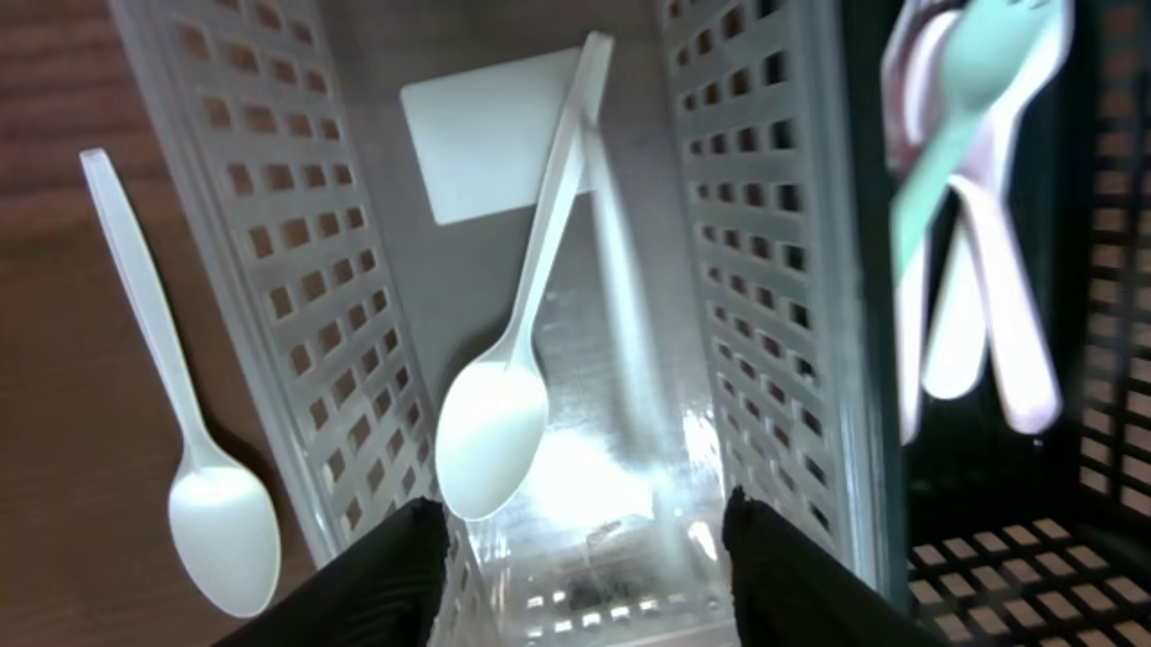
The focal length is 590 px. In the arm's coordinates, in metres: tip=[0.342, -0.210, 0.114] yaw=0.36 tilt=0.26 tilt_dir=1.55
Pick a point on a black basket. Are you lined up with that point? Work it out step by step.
Black basket: at (1097, 362)
Spot straight below the gripper: (546, 346)
Offset right in the image ≈ 0.195 m
Offset up in the image ≈ -0.002 m
Image right, in the arm's axes = (cos(yaw), sin(yaw)) = (cos(0.36), sin(0.36)) = (0.936, 0.352)
Image up, in the arm's axes = (-sin(yaw), cos(yaw)) = (-0.352, 0.936)
Move = offset right × image right + offset up × image up = 0.195 × (0.936, 0.352) + (-0.002) × (-0.352, 0.936) = (0.183, 0.067) m
Target = tip + move = (0.342, -0.210) + (0.183, 0.067) = (0.525, -0.143) m
Length of the move = √(0.183² + 0.067²) = 0.195 m
Lined up (within 0.02 m)? 0.195 ≥ 0.02, so no
